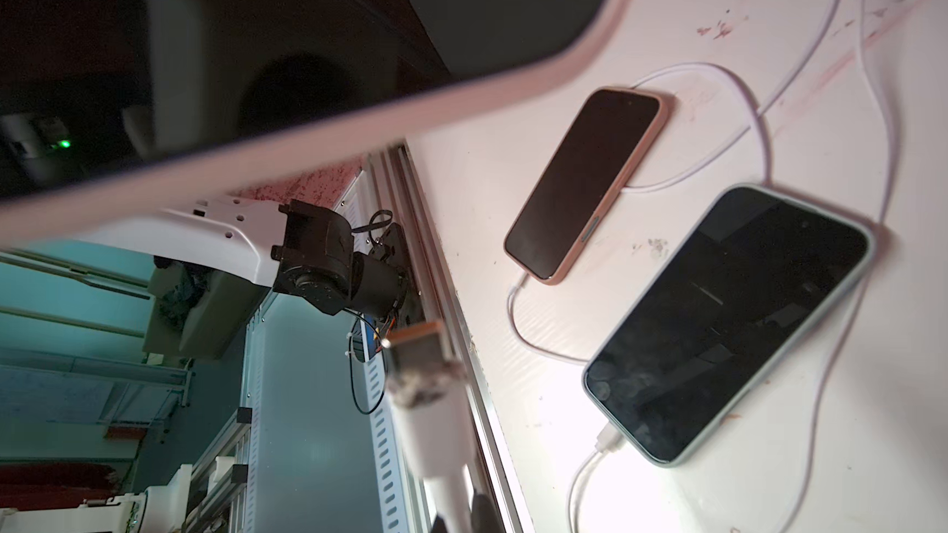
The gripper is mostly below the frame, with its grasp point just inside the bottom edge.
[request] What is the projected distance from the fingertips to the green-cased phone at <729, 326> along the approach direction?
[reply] 0.116 m.
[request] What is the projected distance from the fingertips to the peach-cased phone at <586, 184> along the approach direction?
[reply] 0.242 m.
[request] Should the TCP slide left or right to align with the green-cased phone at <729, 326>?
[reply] Right.
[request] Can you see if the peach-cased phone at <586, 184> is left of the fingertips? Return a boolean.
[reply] False
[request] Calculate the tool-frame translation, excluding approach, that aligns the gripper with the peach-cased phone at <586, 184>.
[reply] 0.098 m right, 0.038 m up.
